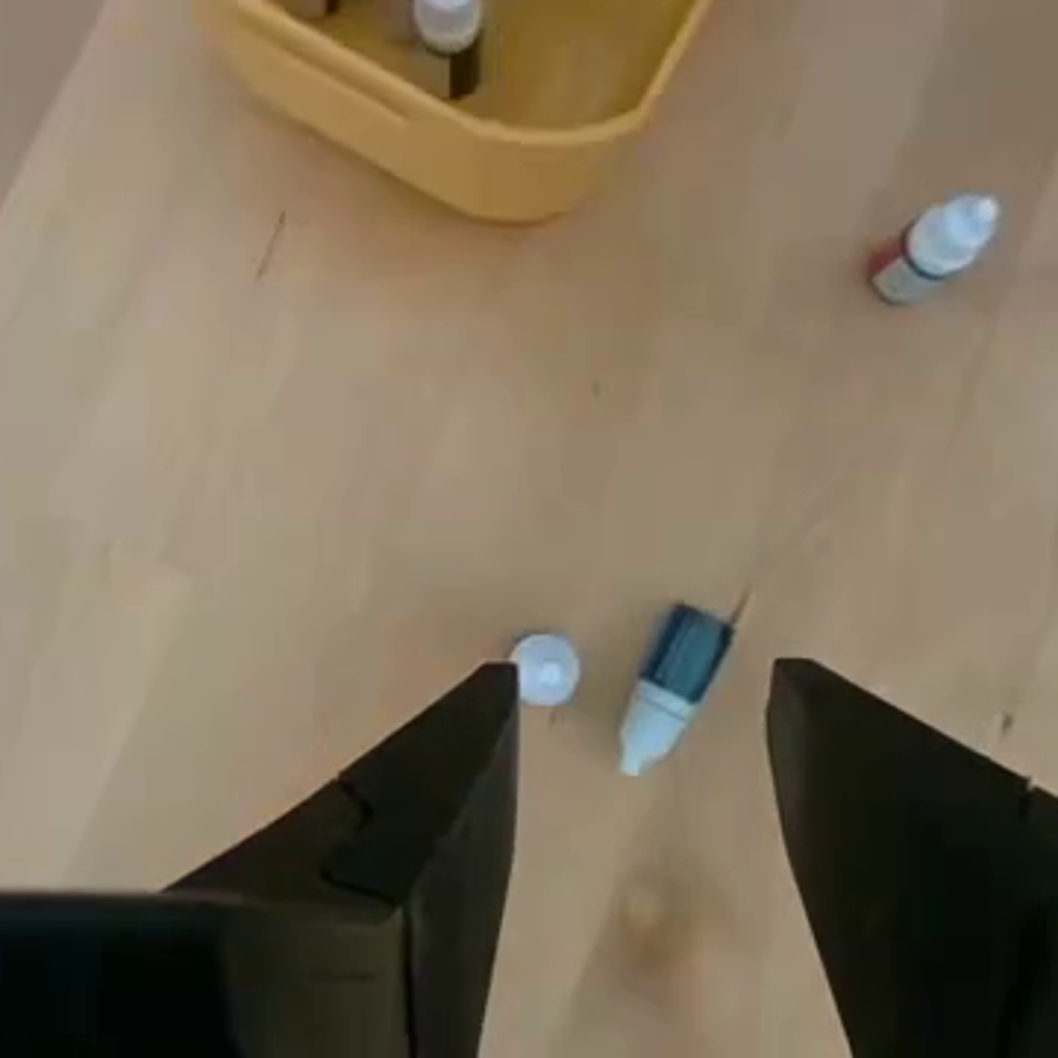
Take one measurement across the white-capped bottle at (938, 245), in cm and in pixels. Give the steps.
True span: about 4.2 cm
Opposite edges: (876, 292), (993, 204)
Span in the image = sqrt((993 - 876)^2 + (292 - 204)^2) = 146 px
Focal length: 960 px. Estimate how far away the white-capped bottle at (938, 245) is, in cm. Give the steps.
Depth = focal length * true span / span in the image = 960 * 4.2 / 146 = 27.6 cm
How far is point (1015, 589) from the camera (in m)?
0.28
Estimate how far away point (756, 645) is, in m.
0.27
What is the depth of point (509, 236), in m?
0.27
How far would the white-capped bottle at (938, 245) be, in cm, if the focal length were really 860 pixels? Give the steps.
Depth = focal length * true span / span in the image = 860 * 4.2 / 146 = 24.7 cm
